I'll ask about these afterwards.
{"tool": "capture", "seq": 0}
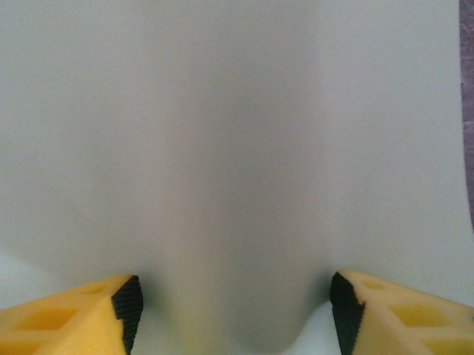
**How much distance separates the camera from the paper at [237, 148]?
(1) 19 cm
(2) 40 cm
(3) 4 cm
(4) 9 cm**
4

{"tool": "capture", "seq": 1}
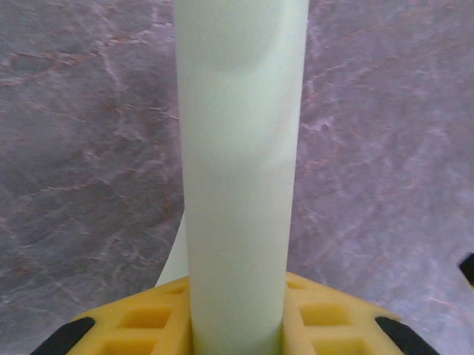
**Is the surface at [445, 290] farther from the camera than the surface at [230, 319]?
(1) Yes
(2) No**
1

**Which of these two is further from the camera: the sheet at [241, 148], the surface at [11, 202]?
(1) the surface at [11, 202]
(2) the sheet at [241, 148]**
1

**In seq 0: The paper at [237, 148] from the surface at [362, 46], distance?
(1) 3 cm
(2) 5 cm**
2

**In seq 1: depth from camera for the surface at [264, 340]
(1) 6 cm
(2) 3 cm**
1

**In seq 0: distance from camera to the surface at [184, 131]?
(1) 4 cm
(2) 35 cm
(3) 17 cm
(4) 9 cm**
4

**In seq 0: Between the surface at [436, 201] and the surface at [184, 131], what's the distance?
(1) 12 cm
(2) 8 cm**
2

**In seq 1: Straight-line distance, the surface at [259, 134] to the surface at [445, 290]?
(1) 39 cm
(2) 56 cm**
1

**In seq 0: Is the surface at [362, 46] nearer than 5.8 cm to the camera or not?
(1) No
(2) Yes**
1

